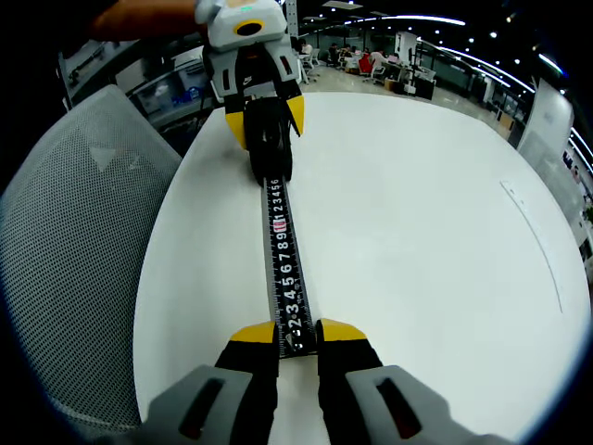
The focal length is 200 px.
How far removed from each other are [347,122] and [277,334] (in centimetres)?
35.6

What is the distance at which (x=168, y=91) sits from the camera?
0.705 metres

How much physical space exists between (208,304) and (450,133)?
575 mm

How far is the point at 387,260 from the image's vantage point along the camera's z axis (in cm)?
15.4

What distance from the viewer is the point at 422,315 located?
0.121 m

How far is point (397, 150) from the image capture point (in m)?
0.258

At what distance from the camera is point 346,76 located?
3.802 meters

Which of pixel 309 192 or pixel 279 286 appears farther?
pixel 309 192

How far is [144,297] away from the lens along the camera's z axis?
0.453 feet

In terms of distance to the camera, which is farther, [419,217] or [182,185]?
[182,185]

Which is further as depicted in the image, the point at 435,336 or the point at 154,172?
the point at 154,172

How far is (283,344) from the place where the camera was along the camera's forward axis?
4.13 inches

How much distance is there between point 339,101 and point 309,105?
0.284 ft

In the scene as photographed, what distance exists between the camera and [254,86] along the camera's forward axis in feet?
2.591

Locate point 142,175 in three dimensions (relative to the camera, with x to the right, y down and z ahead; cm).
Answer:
(-22.6, -7.9, 20.7)

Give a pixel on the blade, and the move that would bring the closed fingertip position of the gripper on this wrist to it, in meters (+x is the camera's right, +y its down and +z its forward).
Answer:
[281, 241], offset (-0.018, -0.053, 0.032)

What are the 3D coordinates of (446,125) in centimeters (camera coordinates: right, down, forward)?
(40.1, -28.5, 36.4)
